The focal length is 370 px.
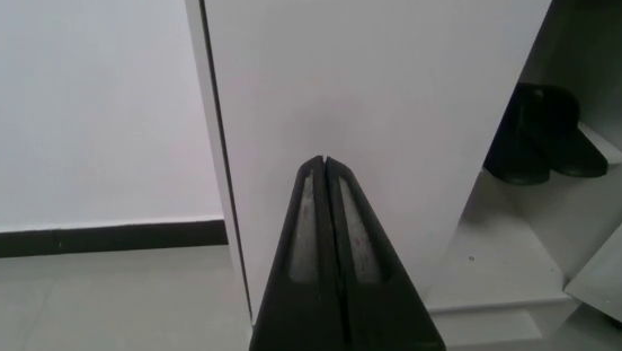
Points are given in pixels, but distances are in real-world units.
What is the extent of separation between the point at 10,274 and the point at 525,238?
95.8 cm

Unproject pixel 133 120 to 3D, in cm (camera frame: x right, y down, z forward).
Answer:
(-28.0, -8.7, 57.3)

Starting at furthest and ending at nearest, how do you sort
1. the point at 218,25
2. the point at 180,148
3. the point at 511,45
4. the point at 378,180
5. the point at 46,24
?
1. the point at 180,148
2. the point at 46,24
3. the point at 378,180
4. the point at 511,45
5. the point at 218,25

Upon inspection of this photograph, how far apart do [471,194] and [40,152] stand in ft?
2.492

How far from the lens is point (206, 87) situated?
10.31 inches

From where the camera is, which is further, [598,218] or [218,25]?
[598,218]

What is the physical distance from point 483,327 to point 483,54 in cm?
54.6

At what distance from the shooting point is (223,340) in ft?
2.036

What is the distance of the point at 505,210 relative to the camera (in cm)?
68.3

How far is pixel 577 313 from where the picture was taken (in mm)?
713

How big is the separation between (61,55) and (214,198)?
0.324m

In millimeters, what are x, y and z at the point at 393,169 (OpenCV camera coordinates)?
(75, -5, 342)

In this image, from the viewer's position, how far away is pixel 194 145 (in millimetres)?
612

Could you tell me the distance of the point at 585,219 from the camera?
53.7 cm

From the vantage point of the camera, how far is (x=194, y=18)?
0.232m

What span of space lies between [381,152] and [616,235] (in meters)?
0.371

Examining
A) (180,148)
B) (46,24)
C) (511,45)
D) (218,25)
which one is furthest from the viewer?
(180,148)

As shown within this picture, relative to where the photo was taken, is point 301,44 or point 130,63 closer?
point 301,44

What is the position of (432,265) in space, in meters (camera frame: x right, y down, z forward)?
(0.147, 0.110, 0.455)

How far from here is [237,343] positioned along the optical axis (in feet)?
2.029

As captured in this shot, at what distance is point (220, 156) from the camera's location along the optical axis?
29.8 centimetres

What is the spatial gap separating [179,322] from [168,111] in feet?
1.203

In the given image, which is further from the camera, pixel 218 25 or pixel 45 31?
pixel 45 31
